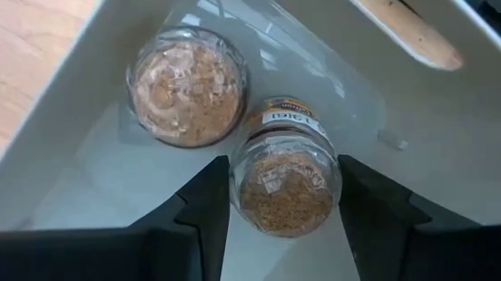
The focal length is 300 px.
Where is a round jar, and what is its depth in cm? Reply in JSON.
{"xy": [186, 75], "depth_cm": 8.3}
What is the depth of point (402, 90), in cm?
14.6
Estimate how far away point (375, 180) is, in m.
0.083
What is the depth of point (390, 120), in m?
0.150
